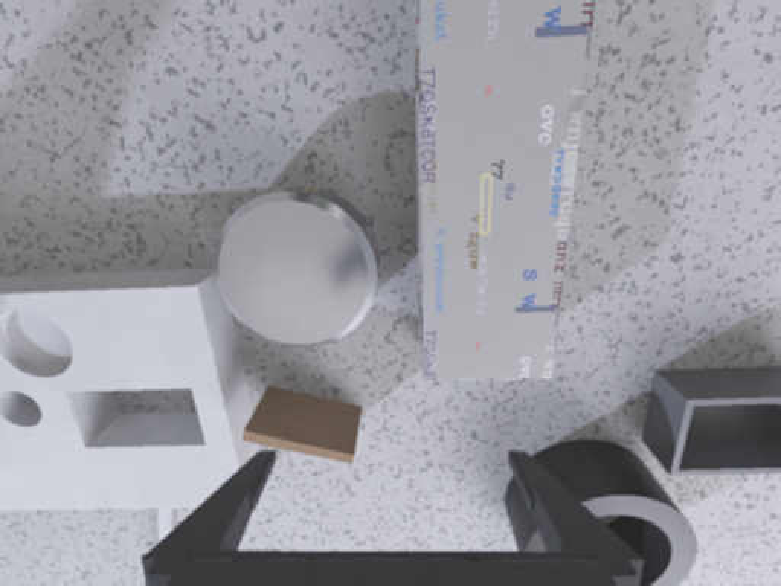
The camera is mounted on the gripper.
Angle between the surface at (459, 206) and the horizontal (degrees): 0
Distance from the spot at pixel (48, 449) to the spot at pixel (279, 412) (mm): 148
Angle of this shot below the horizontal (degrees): 69
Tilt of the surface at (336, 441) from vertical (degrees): 1
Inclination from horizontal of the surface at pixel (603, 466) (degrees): 90
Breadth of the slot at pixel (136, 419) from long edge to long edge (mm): 41
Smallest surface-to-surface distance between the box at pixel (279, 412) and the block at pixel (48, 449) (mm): 12
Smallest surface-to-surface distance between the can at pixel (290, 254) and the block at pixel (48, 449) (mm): 10
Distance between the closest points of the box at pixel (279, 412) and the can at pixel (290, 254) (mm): 50
